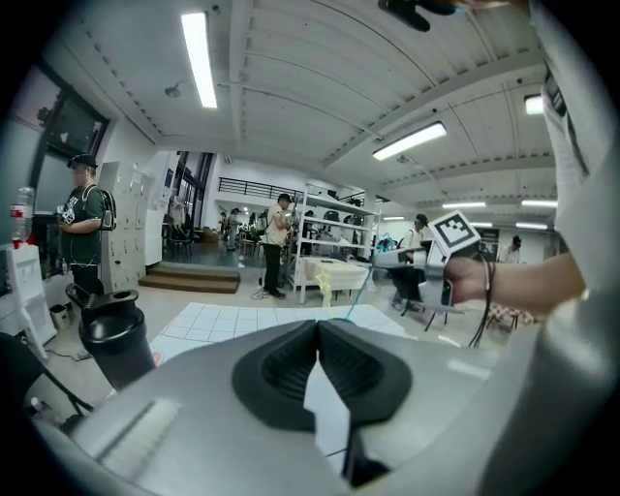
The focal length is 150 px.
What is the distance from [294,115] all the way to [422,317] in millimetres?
3878

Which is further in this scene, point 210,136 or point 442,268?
point 210,136

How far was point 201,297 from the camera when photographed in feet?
6.025

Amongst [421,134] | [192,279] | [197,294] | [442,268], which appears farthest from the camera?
[192,279]

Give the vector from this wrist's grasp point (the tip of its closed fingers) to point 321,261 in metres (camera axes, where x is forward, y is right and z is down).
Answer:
(1.937, 0.096, 0.129)

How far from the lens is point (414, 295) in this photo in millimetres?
238

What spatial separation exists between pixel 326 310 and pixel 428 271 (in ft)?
1.572

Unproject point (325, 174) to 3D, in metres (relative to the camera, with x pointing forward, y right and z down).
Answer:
(3.297, 0.271, -1.767)

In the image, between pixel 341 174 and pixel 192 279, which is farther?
pixel 341 174

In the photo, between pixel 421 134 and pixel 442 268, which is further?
pixel 421 134

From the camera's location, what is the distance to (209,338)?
31.4cm

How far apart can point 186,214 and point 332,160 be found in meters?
4.345

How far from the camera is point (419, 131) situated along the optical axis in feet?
4.078

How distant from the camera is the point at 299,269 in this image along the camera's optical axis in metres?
2.180

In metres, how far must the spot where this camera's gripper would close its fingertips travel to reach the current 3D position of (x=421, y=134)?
2.261

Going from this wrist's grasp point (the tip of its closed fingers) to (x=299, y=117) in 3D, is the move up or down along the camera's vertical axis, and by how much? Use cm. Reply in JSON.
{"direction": "up", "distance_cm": 206.0}

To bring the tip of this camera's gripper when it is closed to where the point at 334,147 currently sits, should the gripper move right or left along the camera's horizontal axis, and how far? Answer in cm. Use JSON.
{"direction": "right", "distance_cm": 40.3}

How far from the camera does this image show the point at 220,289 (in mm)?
2126

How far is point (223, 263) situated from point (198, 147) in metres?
2.515

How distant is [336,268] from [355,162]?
2.617 meters

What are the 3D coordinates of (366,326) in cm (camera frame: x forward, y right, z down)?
(49.3, 19.8, 29.5)

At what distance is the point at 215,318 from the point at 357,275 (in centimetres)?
147.8

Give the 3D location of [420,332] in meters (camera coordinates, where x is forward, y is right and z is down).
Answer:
(1.636, 1.522, 1.205)

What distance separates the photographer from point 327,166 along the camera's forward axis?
2.996 m

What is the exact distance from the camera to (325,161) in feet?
10.207

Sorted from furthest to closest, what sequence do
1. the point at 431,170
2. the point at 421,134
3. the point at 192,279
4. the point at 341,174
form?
the point at 341,174 > the point at 431,170 > the point at 192,279 > the point at 421,134

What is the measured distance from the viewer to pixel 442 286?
0.582ft
